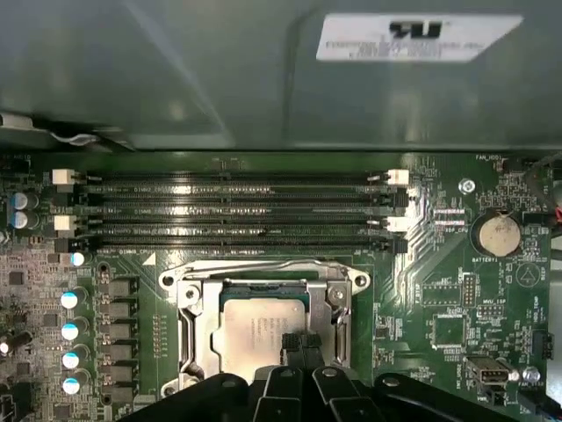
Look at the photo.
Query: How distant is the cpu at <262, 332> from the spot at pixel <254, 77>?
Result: About 12.1 cm apart.
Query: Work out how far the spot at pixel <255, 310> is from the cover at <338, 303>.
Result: I'd say 4.0 cm.
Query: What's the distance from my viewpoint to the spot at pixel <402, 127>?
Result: 12.6 cm.
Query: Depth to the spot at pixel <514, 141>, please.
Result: I'd estimate 15.0 cm.
